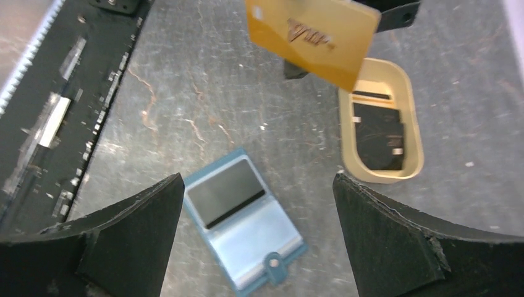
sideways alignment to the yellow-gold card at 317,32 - 3 centimeters right.
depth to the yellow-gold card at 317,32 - 15 centimeters.
